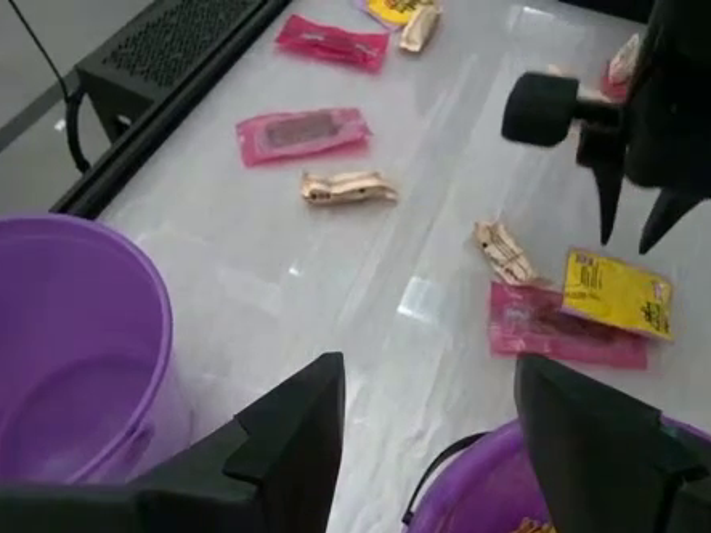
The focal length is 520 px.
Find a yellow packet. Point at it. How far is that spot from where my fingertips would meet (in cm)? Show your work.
Where the fingertips would meet: pixel (434, 385), depth ≈ 11.0 cm
Yellow packet: pixel (615, 294), depth ≈ 37.5 cm
Ahead = object depth - fingertip depth = 37.5 - 11.0 = 26.5 cm
Right of the fingertips ≈ 15.6 cm
Down from the fingertips ≈ -1.9 cm
Distance = sqrt(ahead^2 + right^2 + down^2) = sqrt(26.5^2 + 15.6^2 + (-1.9)^2) = 30.8 cm
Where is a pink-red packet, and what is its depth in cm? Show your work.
Pixel: (308, 39)
Edge pixels: (279, 32), (384, 54)
Span in pixels = sqrt((384 - 279)^2 + (54 - 32)^2) = 107 px
Physical span ≈ 11.1 cm
Distance from the camera = focal length * physical span / span in pixels = 520 * 11.1 / 107 = 53.9 cm
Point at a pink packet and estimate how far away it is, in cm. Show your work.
Pixel: (530, 326)
Edge pixels: (490, 317), (634, 334)
Span in pixels = sqrt((634 - 490)^2 + (334 - 317)^2) = 145 px
Physical span ≈ 10.4 cm
Distance from the camera = focal length * physical span / span in pixels = 520 * 10.4 / 145 = 37.3 cm
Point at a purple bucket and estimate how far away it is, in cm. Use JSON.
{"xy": [23, 387], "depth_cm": 30.3}
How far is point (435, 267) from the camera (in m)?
0.39
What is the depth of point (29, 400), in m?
0.31
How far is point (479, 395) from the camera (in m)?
0.34
